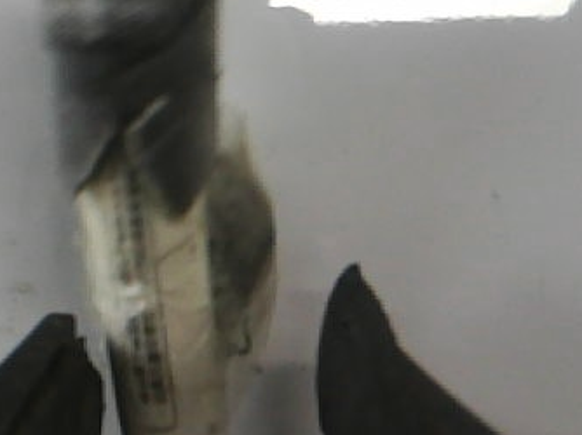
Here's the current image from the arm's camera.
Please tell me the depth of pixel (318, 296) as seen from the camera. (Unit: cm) The camera sees pixel (318, 296) at a depth of 14.0 cm.
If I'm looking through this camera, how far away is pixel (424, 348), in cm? In camera coordinates, pixel (424, 348) has a depth of 14.4 cm.
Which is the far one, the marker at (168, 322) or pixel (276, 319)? Checking the marker at (168, 322) against pixel (276, 319), the farther from the camera turns out to be pixel (276, 319).
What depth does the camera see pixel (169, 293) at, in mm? The range from the camera to pixel (169, 293) is 105 mm.
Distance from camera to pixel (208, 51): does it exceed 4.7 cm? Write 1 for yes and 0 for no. 1
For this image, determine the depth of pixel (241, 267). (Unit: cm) The camera is separated from pixel (241, 267) by 11.2 cm.
